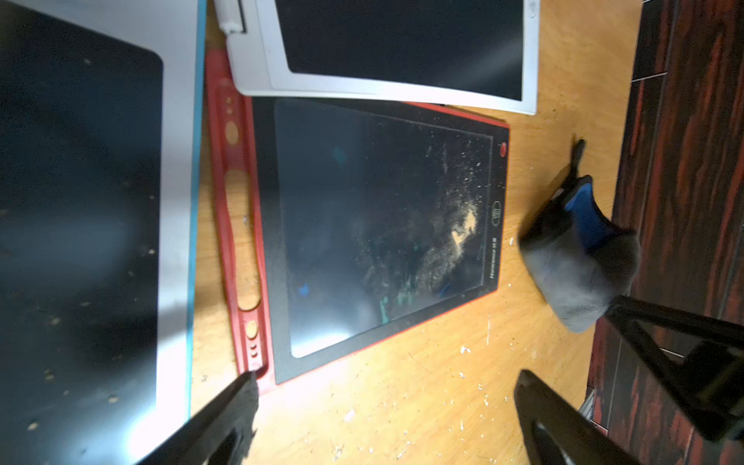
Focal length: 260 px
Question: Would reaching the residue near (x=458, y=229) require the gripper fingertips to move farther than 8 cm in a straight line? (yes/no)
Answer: Yes

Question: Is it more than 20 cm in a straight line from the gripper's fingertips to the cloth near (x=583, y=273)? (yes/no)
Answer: Yes

